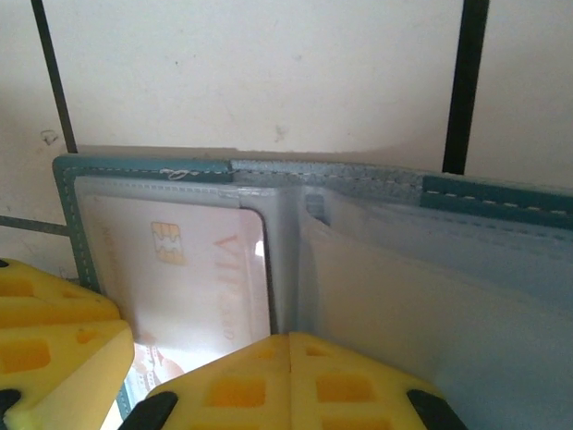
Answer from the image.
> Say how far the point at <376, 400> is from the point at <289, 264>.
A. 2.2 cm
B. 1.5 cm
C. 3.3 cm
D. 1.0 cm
C. 3.3 cm
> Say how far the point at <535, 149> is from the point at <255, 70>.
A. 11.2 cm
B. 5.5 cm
B. 5.5 cm
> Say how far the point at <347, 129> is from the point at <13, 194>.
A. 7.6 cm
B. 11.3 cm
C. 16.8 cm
B. 11.3 cm
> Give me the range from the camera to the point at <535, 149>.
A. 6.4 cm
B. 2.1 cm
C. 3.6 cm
A. 6.4 cm
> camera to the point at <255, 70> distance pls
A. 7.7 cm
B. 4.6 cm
A. 7.7 cm
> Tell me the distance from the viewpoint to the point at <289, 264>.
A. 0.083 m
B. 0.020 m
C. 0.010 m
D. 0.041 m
A. 0.083 m
